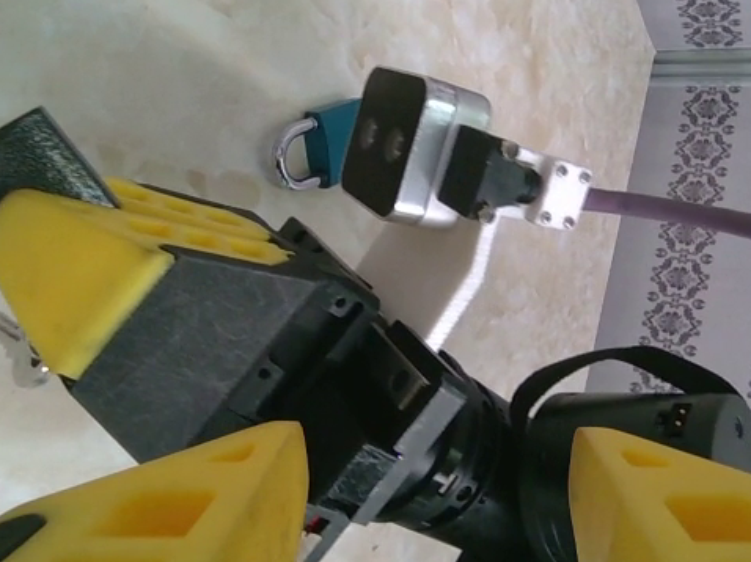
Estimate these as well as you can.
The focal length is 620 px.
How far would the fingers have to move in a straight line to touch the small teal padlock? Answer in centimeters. roughly 21.5 cm
